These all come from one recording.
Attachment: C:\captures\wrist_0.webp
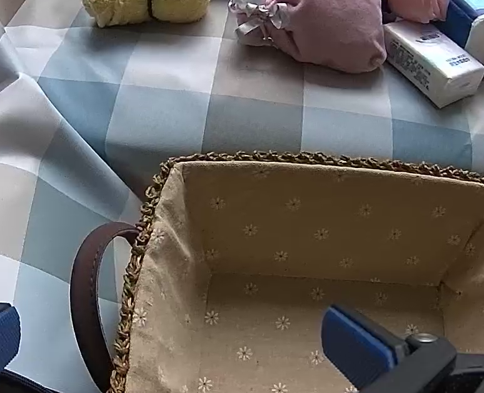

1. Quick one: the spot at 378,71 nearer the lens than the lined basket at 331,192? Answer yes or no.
no
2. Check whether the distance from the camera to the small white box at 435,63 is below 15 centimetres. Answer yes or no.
no
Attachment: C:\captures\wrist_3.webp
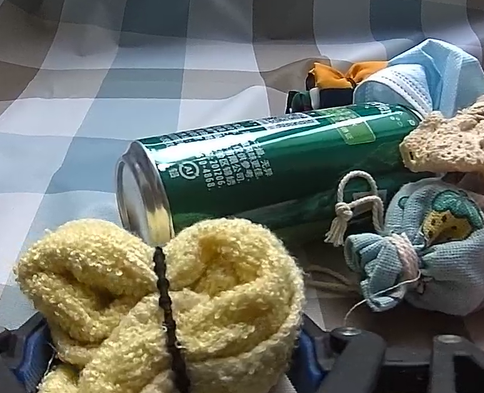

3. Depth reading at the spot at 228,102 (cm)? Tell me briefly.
32.1 centimetres.
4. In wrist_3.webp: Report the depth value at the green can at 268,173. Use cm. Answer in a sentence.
It's 17.1 centimetres away.
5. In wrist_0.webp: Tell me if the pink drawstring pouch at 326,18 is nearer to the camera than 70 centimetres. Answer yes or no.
yes
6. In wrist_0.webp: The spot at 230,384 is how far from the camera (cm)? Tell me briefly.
Maybe 27.5 centimetres.
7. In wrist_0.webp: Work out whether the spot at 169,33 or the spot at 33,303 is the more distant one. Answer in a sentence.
That's the spot at 169,33.
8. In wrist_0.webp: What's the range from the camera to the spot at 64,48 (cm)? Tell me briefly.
Around 33.2 centimetres.
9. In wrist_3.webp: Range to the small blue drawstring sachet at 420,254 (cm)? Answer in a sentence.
The depth is 16.6 centimetres.
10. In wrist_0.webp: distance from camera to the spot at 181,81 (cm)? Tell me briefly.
Close to 31.6 centimetres.
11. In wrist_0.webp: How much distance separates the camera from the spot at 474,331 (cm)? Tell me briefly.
27.5 centimetres from the camera.
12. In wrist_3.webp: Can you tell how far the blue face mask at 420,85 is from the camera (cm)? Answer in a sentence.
The camera is 23.2 centimetres from the blue face mask at 420,85.
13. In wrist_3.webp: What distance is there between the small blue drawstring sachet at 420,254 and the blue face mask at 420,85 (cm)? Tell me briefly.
Roughly 10.7 centimetres in a straight line.
